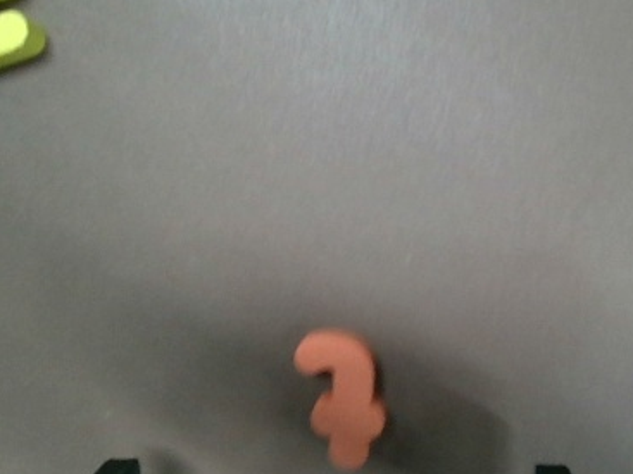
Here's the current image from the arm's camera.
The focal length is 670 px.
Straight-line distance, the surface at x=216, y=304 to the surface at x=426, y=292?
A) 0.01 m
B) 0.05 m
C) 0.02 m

B) 0.05 m

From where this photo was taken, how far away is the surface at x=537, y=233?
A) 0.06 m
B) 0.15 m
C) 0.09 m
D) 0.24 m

B) 0.15 m

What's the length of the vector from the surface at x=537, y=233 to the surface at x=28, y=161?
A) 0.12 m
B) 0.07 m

A) 0.12 m

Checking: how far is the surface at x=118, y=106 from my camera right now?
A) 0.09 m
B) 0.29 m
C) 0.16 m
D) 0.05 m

C) 0.16 m

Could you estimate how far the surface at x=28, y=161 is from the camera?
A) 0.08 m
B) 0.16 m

B) 0.16 m

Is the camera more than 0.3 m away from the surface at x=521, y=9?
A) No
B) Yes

A) No

